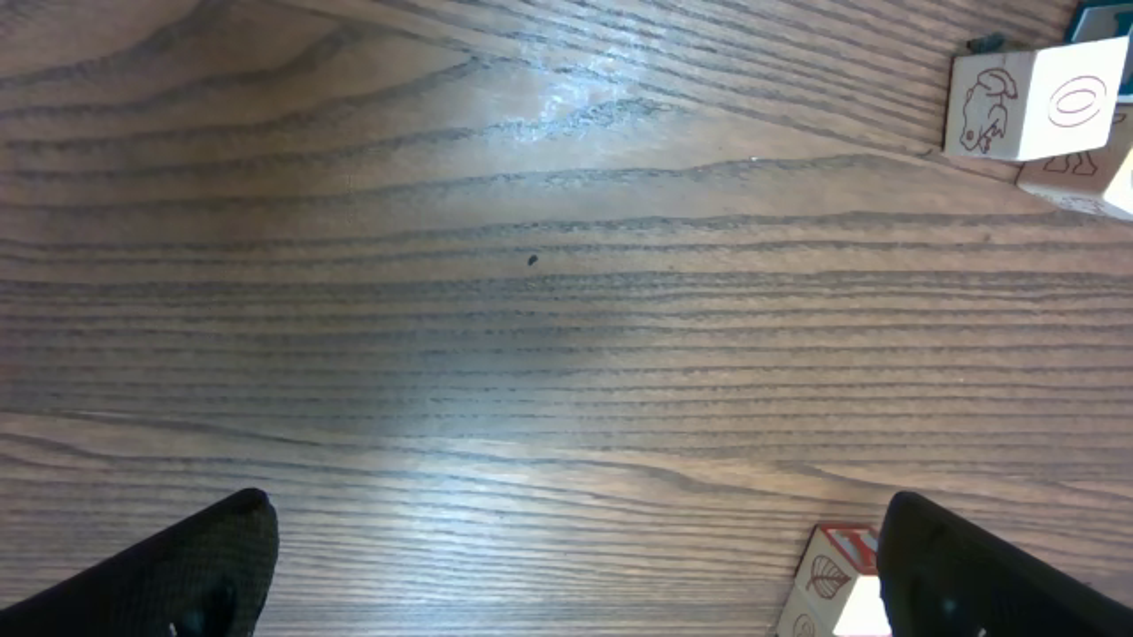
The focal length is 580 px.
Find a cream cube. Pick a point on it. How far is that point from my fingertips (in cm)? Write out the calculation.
Where the fingertips would meet: pixel (562, 523), depth: about 9.5 cm
Cream cube: pixel (1032, 99), depth: about 16.1 cm
Ahead = object depth - fingertip depth = 16.1 - 9.5 = 6.6 cm
Right of the fingertips: about 13.2 cm
Down from the fingertips: about -9.6 cm
Total distance = sqrt(ahead^2 + right^2 + down^2) = sqrt(6.6^2 + 13.2^2 + (-9.6)^2) = 17.6 cm
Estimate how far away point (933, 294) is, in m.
0.215
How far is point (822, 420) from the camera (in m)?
0.225
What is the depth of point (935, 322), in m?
0.220
